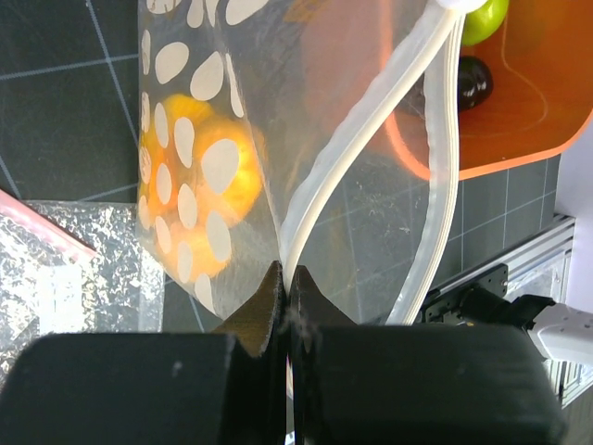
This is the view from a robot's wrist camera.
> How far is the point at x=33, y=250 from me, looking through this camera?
The depth is 31.3 cm.
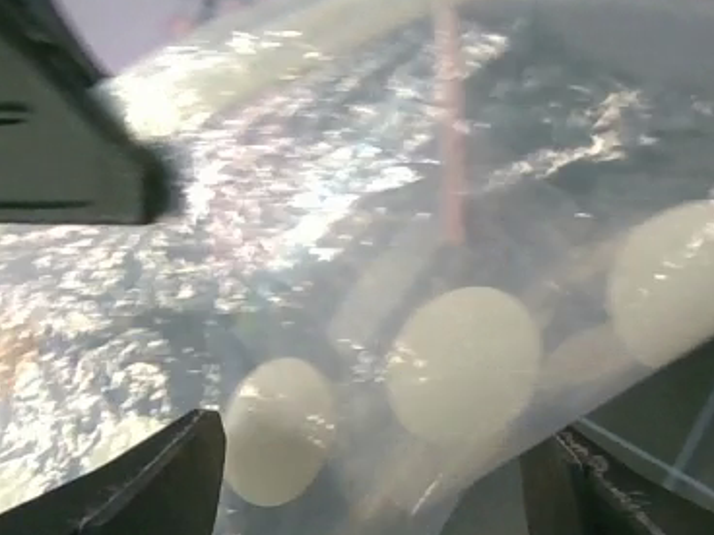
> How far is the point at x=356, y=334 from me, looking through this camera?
The depth is 14.7 cm.
